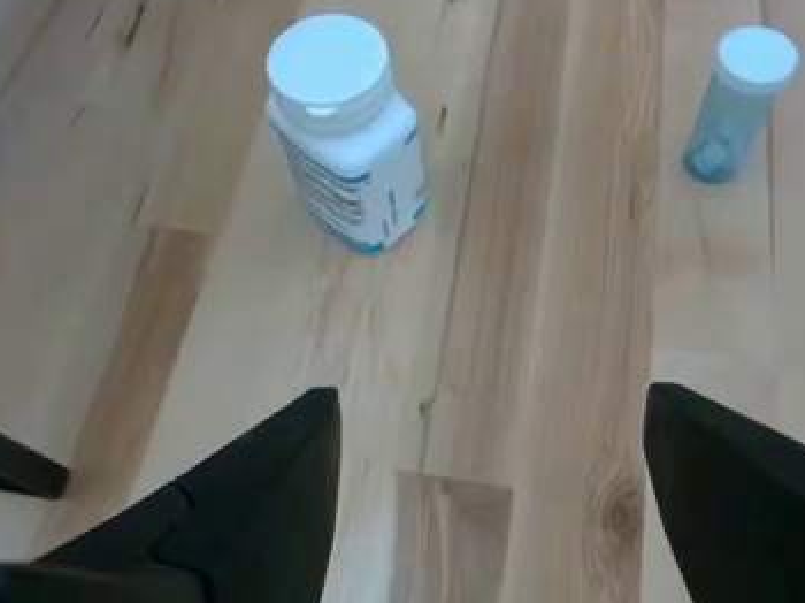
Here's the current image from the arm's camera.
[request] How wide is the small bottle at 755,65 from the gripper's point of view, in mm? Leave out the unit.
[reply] 23
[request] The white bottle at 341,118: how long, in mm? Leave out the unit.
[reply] 88
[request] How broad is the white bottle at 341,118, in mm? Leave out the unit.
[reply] 46
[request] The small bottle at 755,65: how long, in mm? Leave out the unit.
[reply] 63
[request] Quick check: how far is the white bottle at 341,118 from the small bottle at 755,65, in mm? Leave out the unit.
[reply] 141
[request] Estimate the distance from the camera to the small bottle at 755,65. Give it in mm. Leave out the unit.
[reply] 251
